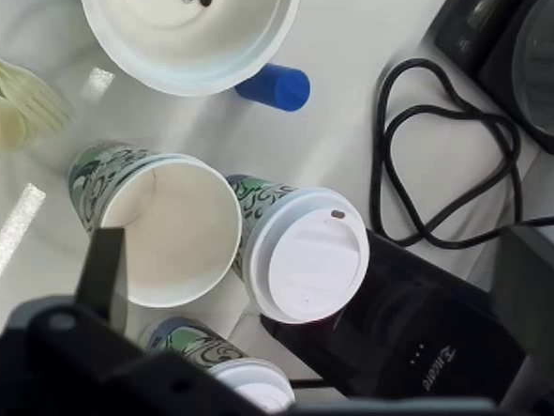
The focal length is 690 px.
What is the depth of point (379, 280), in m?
0.495
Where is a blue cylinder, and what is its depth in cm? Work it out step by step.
Position in the image: (278, 86)
Opposite edges: (251, 77), (308, 95)
Span in the image = sqrt((308 - 251)^2 + (95 - 77)^2) = 60 px
True span: about 4.2 cm
Distance = focal length * true span / span in the image = 690 * 4.2 / 60 = 48.3 cm
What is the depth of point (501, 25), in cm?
58.8
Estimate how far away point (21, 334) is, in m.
0.118
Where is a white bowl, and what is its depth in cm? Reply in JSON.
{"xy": [187, 46], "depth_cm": 48.6}
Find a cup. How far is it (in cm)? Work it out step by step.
Position in the image: (299, 265)
Opposite edges: (296, 188), (303, 322)
Span in the image = sqrt((303 - 296)^2 + (322 - 188)^2) = 134 px
True span: about 8.7 cm
Distance = focal length * true span / span in the image = 690 * 8.7 / 134 = 44.8 cm
